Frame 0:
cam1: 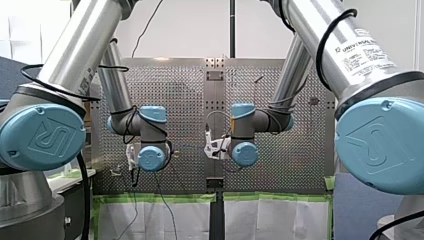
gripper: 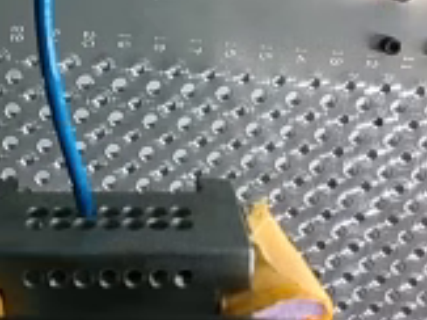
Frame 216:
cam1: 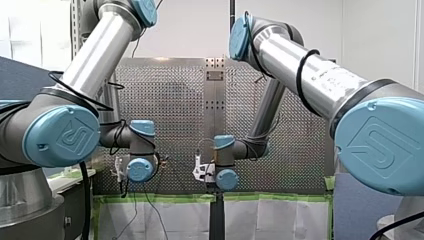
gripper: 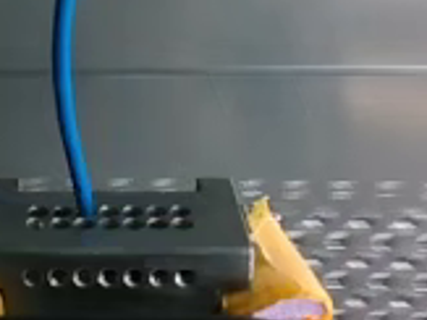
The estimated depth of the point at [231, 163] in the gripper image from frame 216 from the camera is 0.363 m.
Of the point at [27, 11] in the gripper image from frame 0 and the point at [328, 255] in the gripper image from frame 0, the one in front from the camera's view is the point at [27, 11] in the gripper image from frame 0.
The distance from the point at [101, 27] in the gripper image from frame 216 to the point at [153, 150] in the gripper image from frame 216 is 0.061 m.
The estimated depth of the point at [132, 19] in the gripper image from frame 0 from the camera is 0.431 m.
